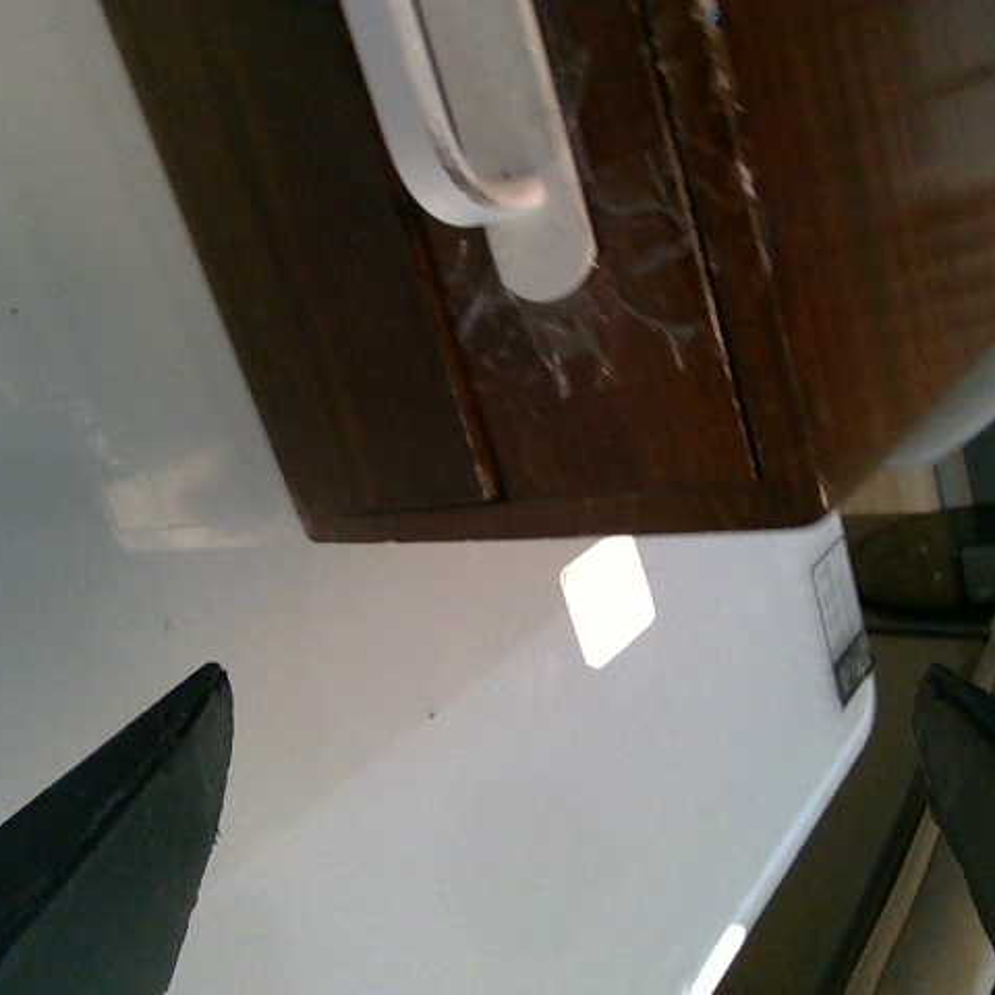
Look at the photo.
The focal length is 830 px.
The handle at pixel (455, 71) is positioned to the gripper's left.
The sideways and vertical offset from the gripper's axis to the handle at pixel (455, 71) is 1.9 centimetres left and 6.2 centimetres up.
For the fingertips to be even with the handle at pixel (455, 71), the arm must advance 13.4 centimetres.
